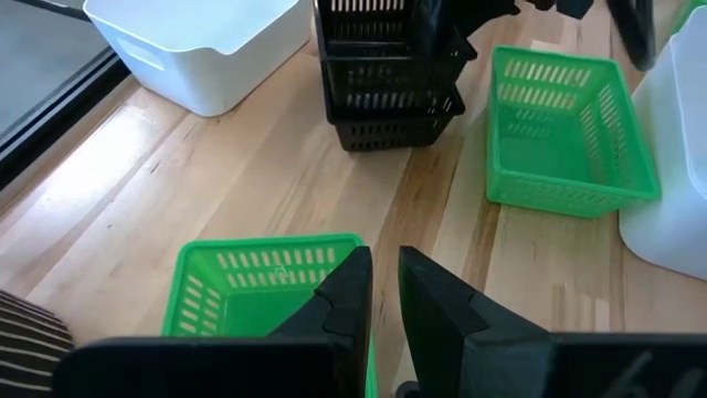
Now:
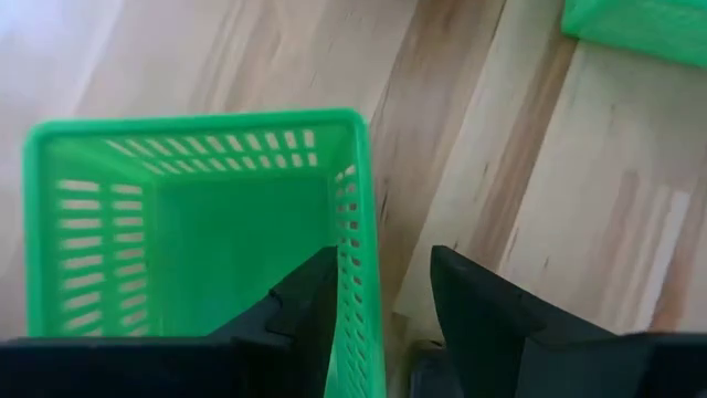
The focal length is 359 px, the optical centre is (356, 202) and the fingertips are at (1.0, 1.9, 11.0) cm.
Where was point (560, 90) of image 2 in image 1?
[494, 235]
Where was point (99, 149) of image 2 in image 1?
[210, 262]
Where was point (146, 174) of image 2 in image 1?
[226, 285]
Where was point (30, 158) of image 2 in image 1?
[180, 262]
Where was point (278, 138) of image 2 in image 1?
[313, 254]
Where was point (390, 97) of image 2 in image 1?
[382, 242]
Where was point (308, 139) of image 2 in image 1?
[330, 255]
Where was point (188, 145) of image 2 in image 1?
[260, 258]
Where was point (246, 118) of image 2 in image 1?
[297, 238]
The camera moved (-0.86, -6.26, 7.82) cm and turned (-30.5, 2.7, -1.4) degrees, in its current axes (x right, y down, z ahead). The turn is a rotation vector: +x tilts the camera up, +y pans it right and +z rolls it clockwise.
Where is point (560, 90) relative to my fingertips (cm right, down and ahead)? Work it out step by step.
Match in image 1: (494, 235)
Lens distortion: small
With the camera's turn undone = (494, 235) rotated by (30.5, -2.7, 1.4) degrees = (488, 38)
Shift in x = 488 - 560 = -72 px
Pixels from centre = 488 - 356 = 132 px
Depth = (focal length * move right - pixels from centre * move ahead) / shift = (359 * (-0.86) - 132 * 7.82) / (-72) = (-308.74 - 1032.24) / (-72) = -1340.98 / (-72) = 18.6 cm
Right of the camera: about 10.7 cm
Down from the camera: about -5.9 cm
From the fingertips = (right, down, depth) - fingertips = (10.7, -5.9, 18.6) - (1.0, 1.9, 11.0) = (9.7, -7.8, 7.6) cm
Between the fingers? no
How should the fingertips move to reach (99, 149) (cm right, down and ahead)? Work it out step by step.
Match in image 1: (210, 262)
Lens distortion: small
With the camera's turn undone = (210, 262) rotated by (30.5, -2.7, 1.4) degrees = (181, 59)
Shift in y = 59 - 149 = -90 px
Pixels from centre = 59 - 202 = -143 px
Depth = (focal length * move down - pixels from centre * move ahead) / shift = (359 * (-6.26) - (-143) * 7.82) / (-90) = (-2247.34 - (-1118.26)) / (-90) = -1129.08 / (-90) = 12.5 cm
Right of the camera = (x - centre x) * depth / focal length = (99 - 356) * 12.5 / 359 = -8.9 cm
Down from the camera = (y - centre y) * depth / focal length = (149 - 202) * 12.5 / 359 = -1.8 cm
From the fingertips = (right, down, depth) - fingertips = (-8.9, -1.8, 12.5) - (1.0, 1.9, 11.0) = (-9.9, -3.7, 1.5) cm
Between the fingers? no
